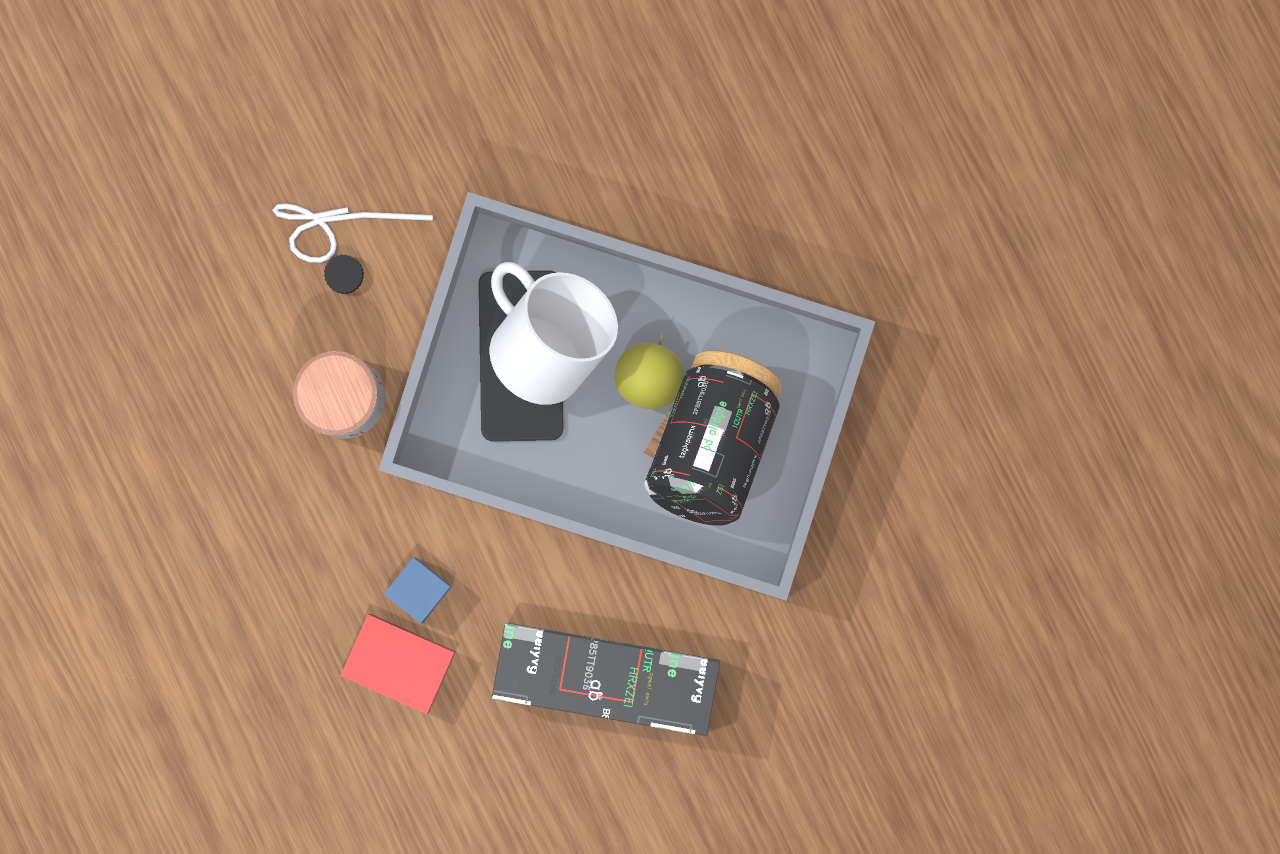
Euclidean distance the block located at (398,663) to the jar located at (714,438) (metres): 0.35
distance between the spot at (698,354) and the cap located at (343,274) (metres): 0.33
the jar located at (714,438) depth (from camera) (metres): 3.47
distance from camera to the cap located at (343,274) (metres): 3.58
the block located at (398,663) observed depth (metres): 3.55
camera depth of the spot at (561,340) (metres): 3.57
